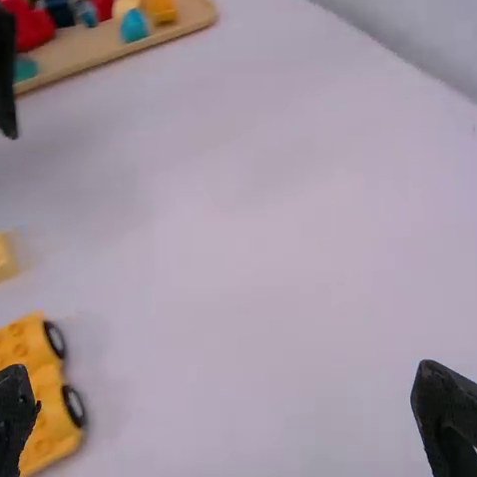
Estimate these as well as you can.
[request] relative position of the wheel at pixel (74, 404) wrt fingertips in gripper coords
Answer in centimetres.
[reply] 9.2 centimetres left, then 12.2 centimetres down, then 10.2 centimetres forward
